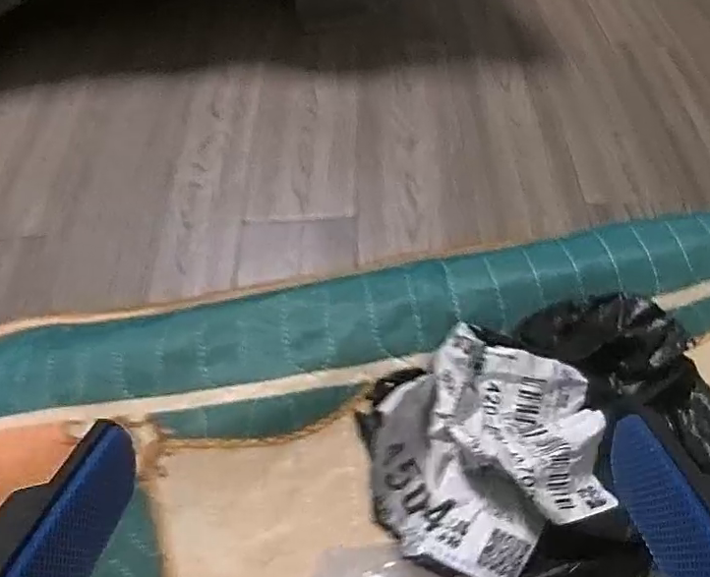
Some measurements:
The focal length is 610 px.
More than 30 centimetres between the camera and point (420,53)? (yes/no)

yes

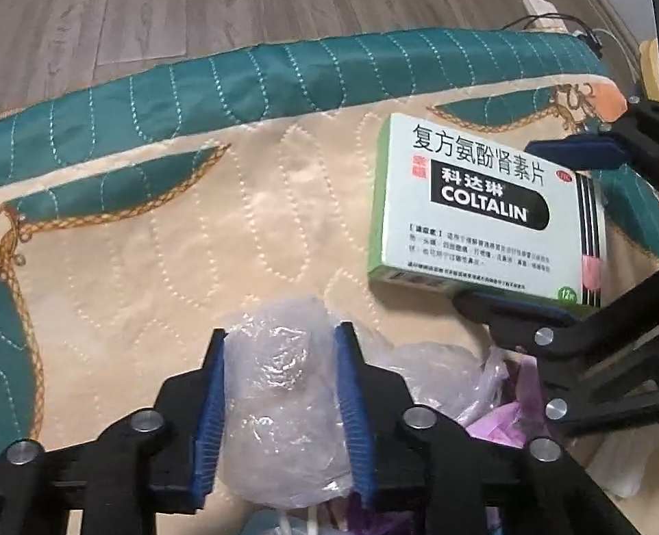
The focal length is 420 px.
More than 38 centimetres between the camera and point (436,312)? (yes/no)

no

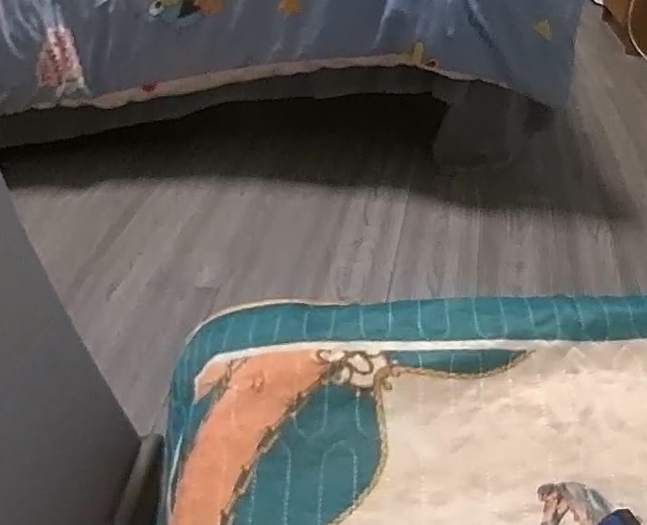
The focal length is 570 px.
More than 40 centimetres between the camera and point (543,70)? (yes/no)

yes

